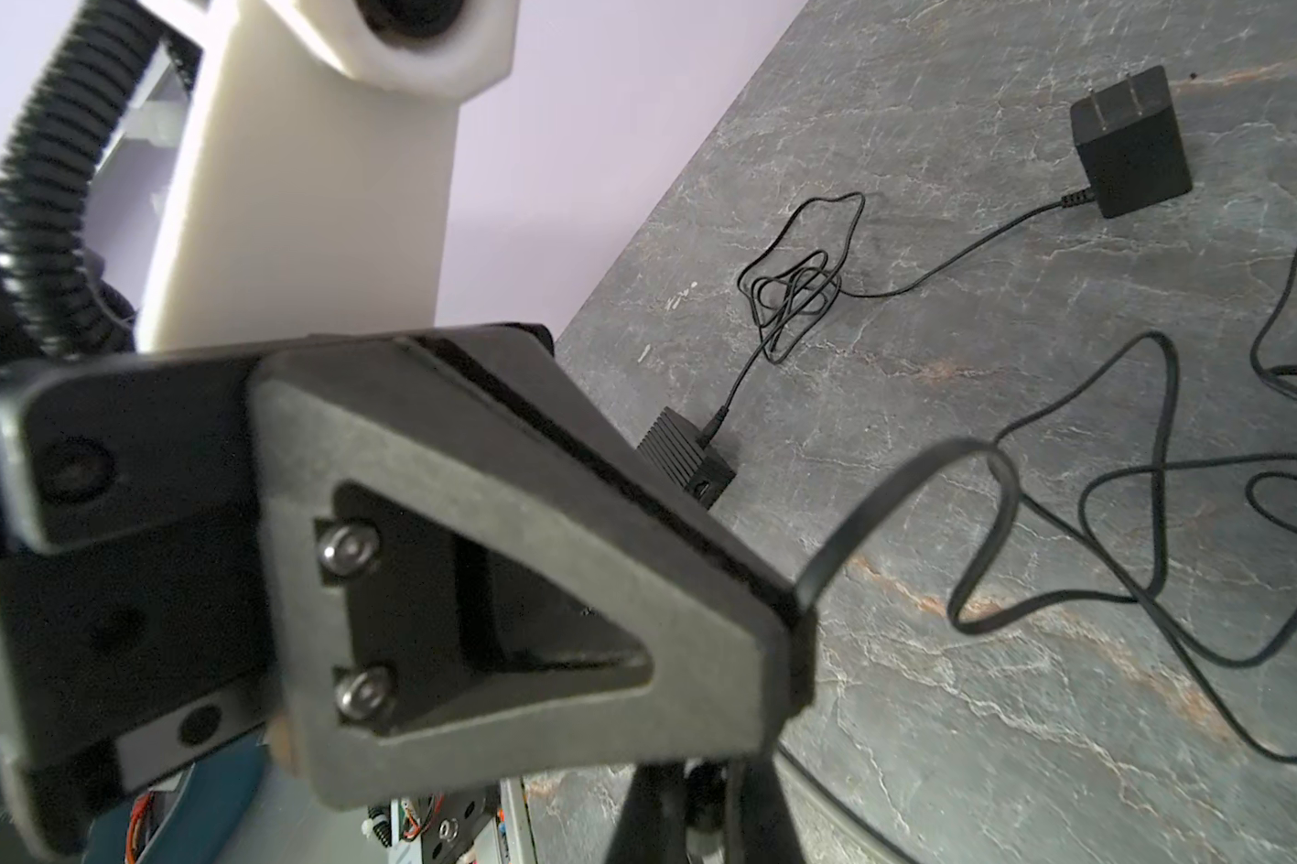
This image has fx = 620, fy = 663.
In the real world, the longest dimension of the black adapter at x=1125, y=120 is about 5.4 centimetres.
